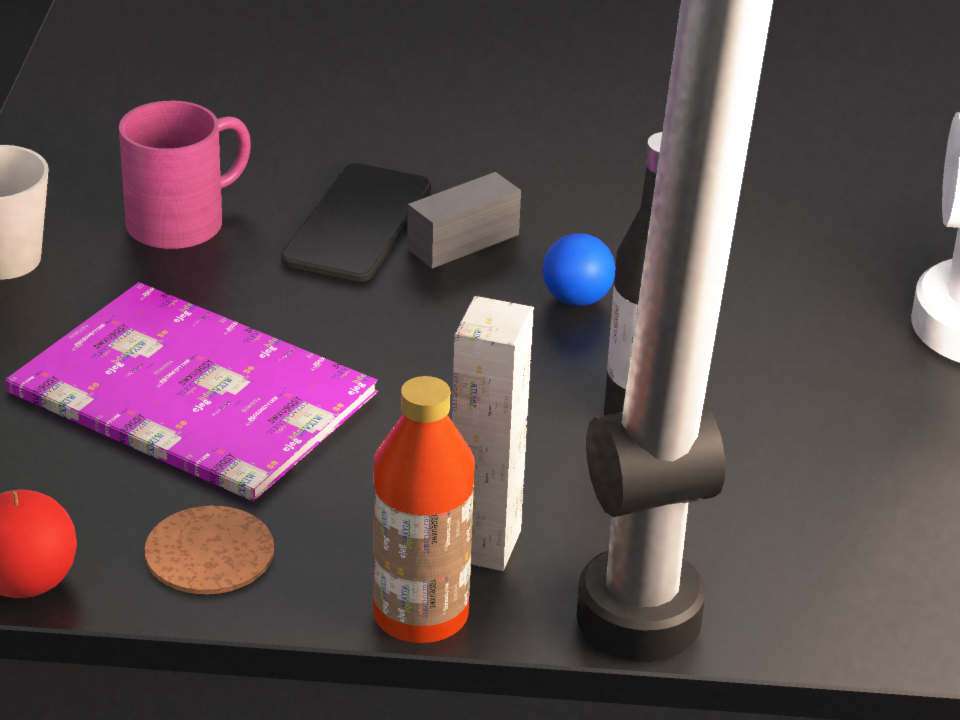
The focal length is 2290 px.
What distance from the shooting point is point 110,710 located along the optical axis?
107.59 inches

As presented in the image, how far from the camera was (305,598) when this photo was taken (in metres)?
1.516

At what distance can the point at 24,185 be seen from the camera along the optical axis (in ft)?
5.973

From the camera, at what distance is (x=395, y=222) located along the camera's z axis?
73.80 inches

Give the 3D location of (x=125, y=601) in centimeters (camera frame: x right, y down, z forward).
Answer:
(-23.3, 15.9, 150.8)

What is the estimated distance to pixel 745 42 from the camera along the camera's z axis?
1.198 metres

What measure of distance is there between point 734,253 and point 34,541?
66.6 centimetres

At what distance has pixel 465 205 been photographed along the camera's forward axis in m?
1.834

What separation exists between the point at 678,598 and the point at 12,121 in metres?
0.833

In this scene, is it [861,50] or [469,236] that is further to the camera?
[861,50]

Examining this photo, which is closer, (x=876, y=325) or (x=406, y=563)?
(x=406, y=563)

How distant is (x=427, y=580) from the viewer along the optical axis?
1.453 m

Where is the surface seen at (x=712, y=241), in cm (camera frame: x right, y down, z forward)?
(13.0, -6.6, 128.5)

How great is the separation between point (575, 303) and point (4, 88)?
2.355m

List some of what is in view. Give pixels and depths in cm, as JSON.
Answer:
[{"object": "mug", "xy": [176, 172], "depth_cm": 180.7}, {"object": "coaster", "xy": [209, 549], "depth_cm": 154.6}]

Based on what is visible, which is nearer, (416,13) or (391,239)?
(391,239)

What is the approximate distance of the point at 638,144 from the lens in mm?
2004

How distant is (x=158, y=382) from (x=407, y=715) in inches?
45.04
